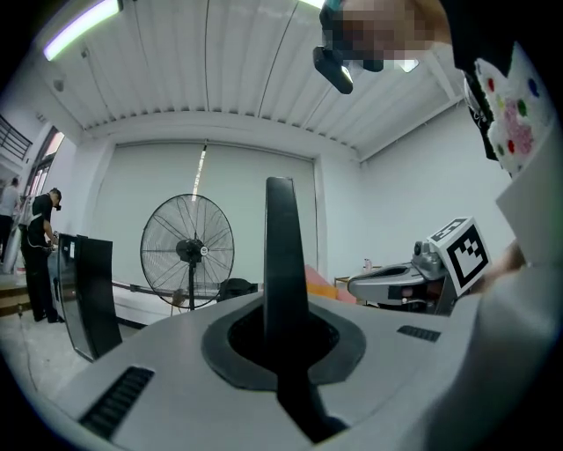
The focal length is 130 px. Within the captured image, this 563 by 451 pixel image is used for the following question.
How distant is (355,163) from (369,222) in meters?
1.157

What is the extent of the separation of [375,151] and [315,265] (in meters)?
2.182

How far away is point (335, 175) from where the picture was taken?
1.977 m

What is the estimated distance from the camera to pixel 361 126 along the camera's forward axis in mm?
1604

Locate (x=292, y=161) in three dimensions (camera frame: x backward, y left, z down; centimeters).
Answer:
(-200.4, -21.8, -102.5)

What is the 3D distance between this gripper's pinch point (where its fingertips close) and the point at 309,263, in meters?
1.816

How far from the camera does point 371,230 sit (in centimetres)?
202.9

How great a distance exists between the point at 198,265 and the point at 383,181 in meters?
2.759

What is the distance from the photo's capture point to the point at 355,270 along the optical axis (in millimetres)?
1780

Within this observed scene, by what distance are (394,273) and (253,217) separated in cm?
162.4

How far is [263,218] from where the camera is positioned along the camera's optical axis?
5.676 ft

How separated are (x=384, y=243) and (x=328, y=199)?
1.183m

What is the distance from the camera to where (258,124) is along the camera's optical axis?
1623 millimetres

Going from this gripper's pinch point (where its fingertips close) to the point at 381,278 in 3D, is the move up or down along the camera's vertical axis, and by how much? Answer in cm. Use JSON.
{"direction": "down", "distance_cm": 2.2}

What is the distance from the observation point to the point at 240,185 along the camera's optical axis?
1.707 meters

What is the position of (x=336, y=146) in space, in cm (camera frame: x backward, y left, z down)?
(-201.5, -100.5, -137.7)

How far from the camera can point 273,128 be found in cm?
168.5

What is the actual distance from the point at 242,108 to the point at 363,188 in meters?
2.378

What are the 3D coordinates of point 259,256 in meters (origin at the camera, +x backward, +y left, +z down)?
(-1.640, 0.239, 0.396)

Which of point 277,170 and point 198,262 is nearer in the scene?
point 198,262

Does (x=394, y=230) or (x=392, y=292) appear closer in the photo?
(x=392, y=292)

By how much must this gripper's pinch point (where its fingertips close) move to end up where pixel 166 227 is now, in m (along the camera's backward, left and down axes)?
(-0.568, 0.700, -0.039)

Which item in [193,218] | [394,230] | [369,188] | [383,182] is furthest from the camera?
[369,188]

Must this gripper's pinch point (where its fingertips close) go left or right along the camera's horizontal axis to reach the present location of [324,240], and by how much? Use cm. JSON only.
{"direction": "right", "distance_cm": 62.4}

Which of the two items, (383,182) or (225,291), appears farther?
(383,182)

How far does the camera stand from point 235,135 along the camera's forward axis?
1625mm

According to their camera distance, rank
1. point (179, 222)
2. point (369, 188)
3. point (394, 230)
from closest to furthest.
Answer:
point (179, 222) < point (394, 230) < point (369, 188)
